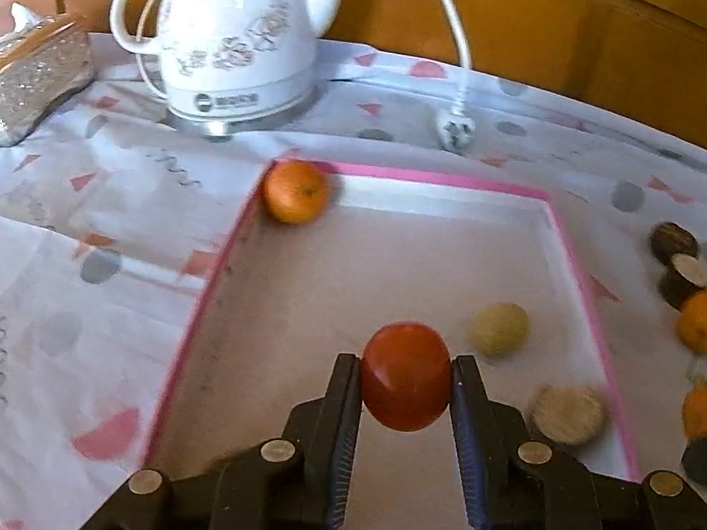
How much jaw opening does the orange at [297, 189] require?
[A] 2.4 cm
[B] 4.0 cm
[B]
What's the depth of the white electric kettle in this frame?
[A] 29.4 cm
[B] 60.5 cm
[A]
